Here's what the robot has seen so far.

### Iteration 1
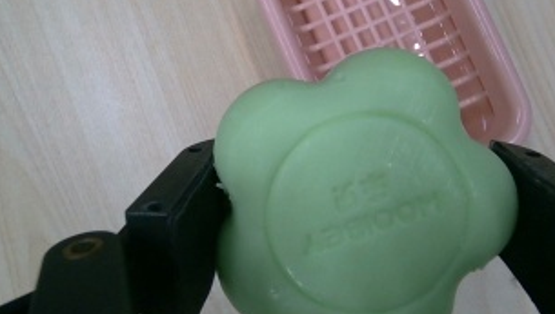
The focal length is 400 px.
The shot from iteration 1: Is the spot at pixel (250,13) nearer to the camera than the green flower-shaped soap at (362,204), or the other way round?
the green flower-shaped soap at (362,204)
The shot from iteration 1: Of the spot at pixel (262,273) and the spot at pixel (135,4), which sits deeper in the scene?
the spot at pixel (135,4)

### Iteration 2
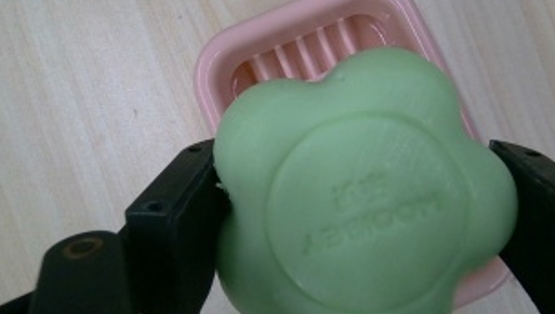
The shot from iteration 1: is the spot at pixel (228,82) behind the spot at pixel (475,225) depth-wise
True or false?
true
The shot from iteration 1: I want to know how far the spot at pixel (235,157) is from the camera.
0.072 metres

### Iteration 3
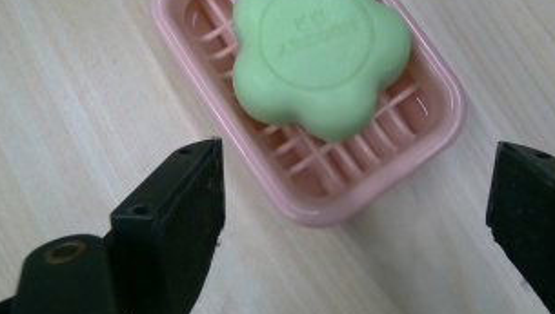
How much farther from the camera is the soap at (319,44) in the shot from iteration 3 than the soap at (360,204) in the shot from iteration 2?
0.057 metres
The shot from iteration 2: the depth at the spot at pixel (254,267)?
0.076 metres
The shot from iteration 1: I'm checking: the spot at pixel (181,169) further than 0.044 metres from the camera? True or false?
true
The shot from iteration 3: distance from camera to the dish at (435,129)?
0.139 metres
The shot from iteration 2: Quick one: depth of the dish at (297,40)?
0.140 metres
